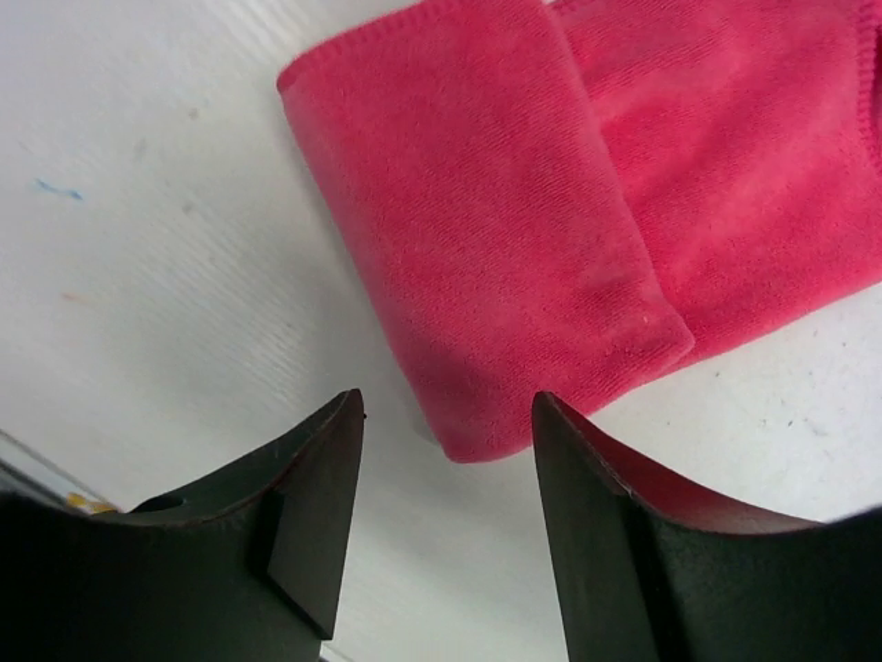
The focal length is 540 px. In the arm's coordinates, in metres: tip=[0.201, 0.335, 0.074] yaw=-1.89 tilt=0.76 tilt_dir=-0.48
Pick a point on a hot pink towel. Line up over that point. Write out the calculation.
Hot pink towel: pixel (518, 159)
Where the gripper would land: (431, 377)
Offset right in the picture ≈ 0.029 m
Offset up in the picture ≈ 0.073 m
Picture right, in the arm's axes = (cos(yaw), sin(yaw)) = (cos(-1.89), sin(-1.89)) = (-0.314, -0.949)
Picture up, in the arm's axes = (-sin(yaw), cos(yaw)) = (0.949, -0.314)
Move = offset right · picture right + offset up · picture up = 0.029 · (-0.314, -0.949) + 0.073 · (0.949, -0.314) = (0.060, -0.050) m
New position = tip + move = (0.201, 0.335) + (0.060, -0.050) = (0.261, 0.285) m
Distance to move = √(0.060² + (-0.050)²) = 0.078 m
Lined up to begin with (within 0.02 m)? 0.078 ≥ 0.02, so no
